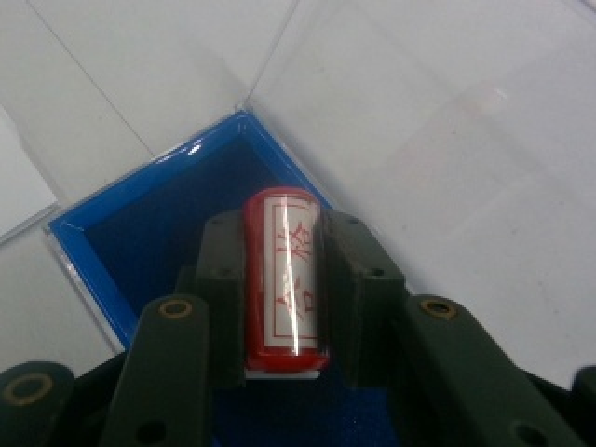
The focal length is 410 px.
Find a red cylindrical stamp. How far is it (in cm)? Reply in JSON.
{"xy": [285, 311], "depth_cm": 8.9}
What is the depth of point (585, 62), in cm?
20.1
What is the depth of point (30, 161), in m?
0.15
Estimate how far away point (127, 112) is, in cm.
17.0
